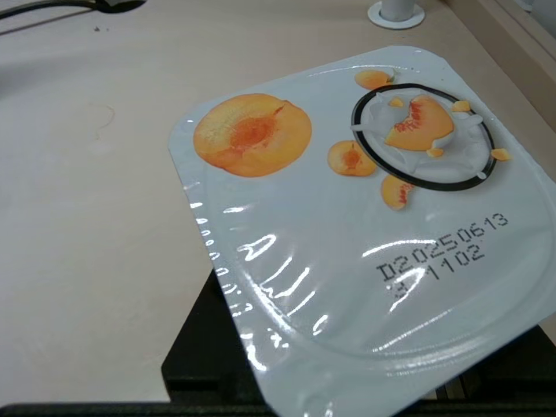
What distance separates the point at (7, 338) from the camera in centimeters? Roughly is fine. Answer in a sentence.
The camera is 23 cm from the point at (7, 338).
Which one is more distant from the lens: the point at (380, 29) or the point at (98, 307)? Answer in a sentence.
The point at (380, 29) sits farther back.
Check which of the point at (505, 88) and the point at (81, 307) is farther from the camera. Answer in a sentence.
The point at (505, 88) is the farther one.
